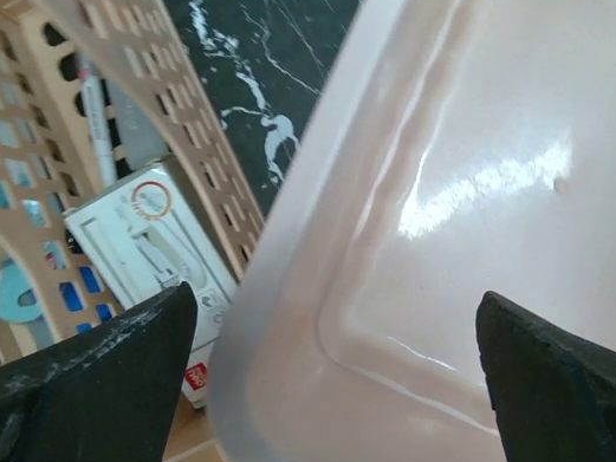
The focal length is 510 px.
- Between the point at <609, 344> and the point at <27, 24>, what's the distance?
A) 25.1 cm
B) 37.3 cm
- B
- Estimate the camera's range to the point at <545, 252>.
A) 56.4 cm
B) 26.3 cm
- B
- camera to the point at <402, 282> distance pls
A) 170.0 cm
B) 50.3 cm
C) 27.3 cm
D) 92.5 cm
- C
